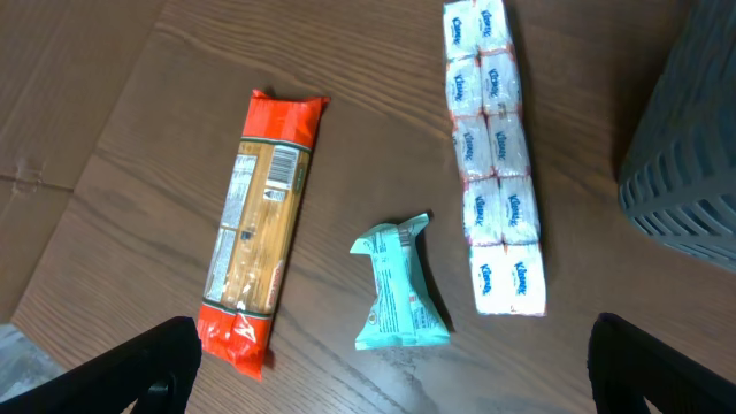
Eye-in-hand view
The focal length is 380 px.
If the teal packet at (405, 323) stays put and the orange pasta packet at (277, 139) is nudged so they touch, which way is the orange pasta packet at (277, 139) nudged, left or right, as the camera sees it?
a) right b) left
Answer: a
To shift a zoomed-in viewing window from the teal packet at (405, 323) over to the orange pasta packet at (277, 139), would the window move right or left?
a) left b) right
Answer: a
